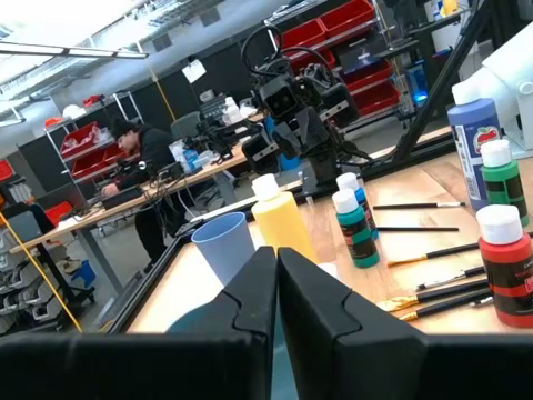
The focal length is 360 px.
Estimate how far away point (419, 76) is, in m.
3.82
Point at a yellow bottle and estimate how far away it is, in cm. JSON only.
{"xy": [283, 231], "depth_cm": 39.5}
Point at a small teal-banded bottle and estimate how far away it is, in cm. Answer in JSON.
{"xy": [350, 215], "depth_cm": 43.7}
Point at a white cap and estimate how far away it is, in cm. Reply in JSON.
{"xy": [499, 217], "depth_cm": 26.9}
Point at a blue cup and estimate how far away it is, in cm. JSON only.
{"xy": [222, 240], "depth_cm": 46.5}
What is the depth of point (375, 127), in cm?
436.6
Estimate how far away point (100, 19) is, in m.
4.30
